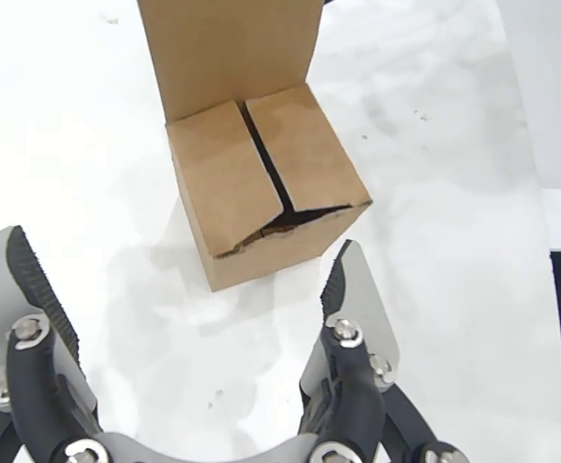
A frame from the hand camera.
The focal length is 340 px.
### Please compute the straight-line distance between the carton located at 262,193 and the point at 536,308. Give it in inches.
9.2

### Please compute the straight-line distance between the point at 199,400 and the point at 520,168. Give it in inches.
12.0

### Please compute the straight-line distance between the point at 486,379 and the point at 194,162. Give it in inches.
9.4

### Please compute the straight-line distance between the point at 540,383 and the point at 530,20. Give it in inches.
60.3

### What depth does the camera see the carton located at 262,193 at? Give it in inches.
6.2

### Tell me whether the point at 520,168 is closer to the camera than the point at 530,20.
Yes

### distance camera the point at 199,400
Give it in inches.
8.1

